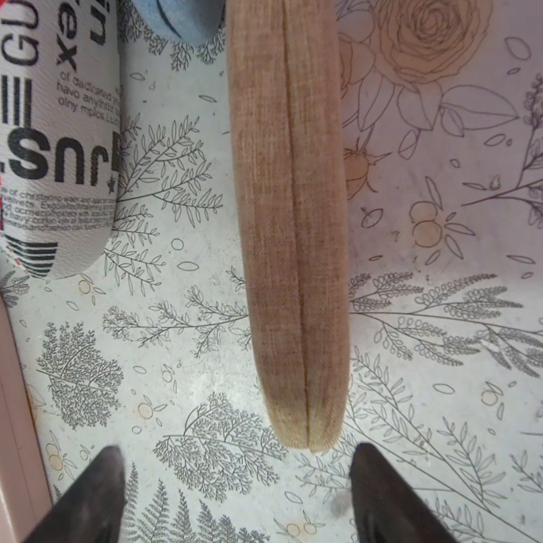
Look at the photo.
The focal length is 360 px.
What's the hand-relative offset to the tan fabric case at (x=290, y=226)? Answer in a sentence.
Go 0.5 inches to the right, 2.1 inches up and 1.0 inches forward.
